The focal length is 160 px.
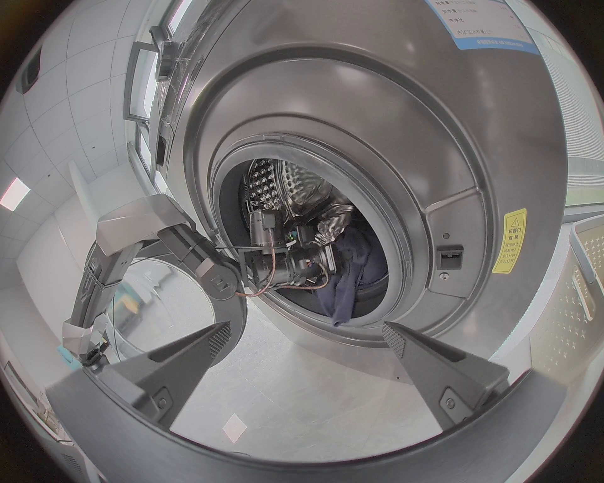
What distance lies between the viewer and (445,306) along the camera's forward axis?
0.129 metres

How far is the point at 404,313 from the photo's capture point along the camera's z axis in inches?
6.64

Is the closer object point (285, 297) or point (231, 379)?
point (285, 297)

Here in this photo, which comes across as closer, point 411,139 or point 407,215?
point 411,139

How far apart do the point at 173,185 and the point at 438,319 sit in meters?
0.547

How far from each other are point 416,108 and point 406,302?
179 millimetres

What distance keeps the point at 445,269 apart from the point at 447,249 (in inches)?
0.82

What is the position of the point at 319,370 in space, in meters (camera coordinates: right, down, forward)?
(0.056, 0.446, 0.474)

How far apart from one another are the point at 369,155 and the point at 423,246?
84mm

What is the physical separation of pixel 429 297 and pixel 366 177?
136mm

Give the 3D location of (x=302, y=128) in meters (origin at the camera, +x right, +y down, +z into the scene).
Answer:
(-0.001, -0.090, 0.113)

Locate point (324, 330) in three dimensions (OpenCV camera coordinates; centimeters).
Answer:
(4.8, 19.6, 33.1)

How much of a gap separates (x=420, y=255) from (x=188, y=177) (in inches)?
14.23

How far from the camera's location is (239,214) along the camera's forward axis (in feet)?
1.000

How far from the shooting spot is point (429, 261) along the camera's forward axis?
118 mm

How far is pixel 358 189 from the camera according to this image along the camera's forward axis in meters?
0.117

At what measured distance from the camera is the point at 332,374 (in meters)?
0.443

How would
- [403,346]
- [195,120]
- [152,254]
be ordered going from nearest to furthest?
[403,346], [195,120], [152,254]

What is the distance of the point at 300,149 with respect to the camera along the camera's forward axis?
0.122 meters

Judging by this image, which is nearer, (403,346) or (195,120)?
(403,346)

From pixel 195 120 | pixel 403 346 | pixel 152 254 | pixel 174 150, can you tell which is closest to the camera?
pixel 403 346

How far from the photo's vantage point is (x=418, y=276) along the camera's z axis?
132mm

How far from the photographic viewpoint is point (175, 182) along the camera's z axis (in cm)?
30.5
